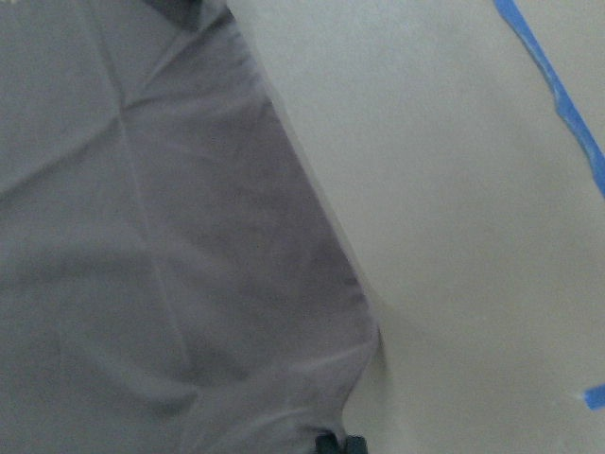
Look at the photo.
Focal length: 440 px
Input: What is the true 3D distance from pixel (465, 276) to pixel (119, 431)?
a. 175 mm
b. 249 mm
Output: b. 249 mm
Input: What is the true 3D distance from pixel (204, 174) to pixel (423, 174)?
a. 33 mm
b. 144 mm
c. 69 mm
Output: b. 144 mm
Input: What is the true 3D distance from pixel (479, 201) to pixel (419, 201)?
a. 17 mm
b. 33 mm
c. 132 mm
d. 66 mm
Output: b. 33 mm
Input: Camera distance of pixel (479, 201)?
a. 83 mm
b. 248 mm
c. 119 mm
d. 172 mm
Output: b. 248 mm
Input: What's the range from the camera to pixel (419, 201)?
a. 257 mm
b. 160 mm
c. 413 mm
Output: a. 257 mm
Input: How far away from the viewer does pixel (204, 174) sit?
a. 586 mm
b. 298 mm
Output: b. 298 mm
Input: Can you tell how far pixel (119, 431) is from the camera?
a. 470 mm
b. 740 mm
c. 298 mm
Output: c. 298 mm
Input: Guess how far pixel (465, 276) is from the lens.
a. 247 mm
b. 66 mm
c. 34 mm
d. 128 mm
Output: a. 247 mm
